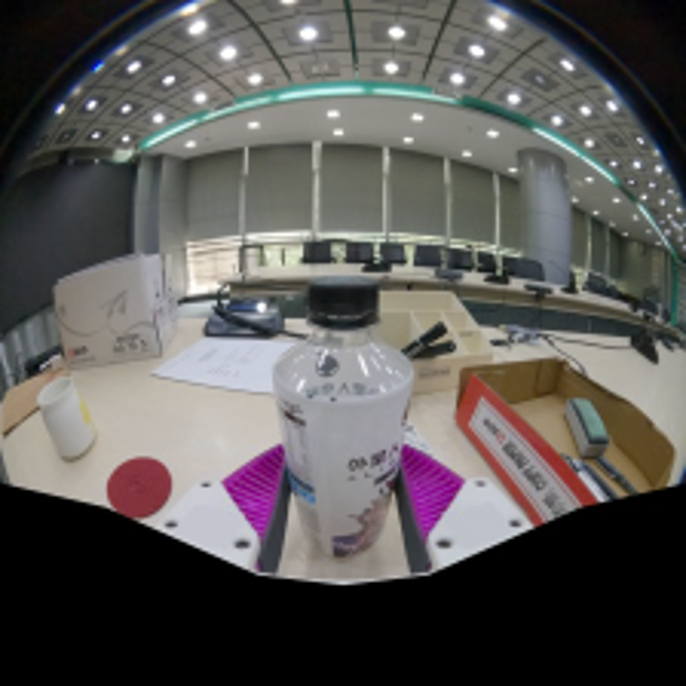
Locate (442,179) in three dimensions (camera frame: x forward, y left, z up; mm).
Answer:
(4593, -2060, 3421)

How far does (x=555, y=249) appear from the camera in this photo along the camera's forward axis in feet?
9.823

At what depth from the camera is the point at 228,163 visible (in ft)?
13.081

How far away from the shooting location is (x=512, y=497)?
0.600ft

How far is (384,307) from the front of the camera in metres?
0.476

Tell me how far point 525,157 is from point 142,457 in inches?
218.09

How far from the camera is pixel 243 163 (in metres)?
4.045

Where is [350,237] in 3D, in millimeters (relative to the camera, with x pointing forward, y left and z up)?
(4893, -115, 2009)

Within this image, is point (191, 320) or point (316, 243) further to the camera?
point (316, 243)

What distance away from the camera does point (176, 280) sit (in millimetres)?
4210

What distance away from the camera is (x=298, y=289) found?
1773 mm

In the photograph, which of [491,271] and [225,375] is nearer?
[225,375]

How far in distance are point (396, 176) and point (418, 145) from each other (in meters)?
0.831

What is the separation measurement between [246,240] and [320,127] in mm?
2538

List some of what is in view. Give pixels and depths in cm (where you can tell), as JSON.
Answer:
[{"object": "white cylindrical cup", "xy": [65, 418]}, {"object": "light wooden tabletop", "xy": [191, 424], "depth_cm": 29.4}, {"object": "round red disc", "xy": [139, 485], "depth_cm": 18.0}, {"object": "clear plastic water bottle", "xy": [341, 448]}, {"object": "white cardboard box", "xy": [114, 310]}]

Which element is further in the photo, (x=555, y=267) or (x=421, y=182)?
(x=421, y=182)

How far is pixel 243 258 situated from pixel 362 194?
257.3 cm

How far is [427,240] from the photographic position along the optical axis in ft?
16.612
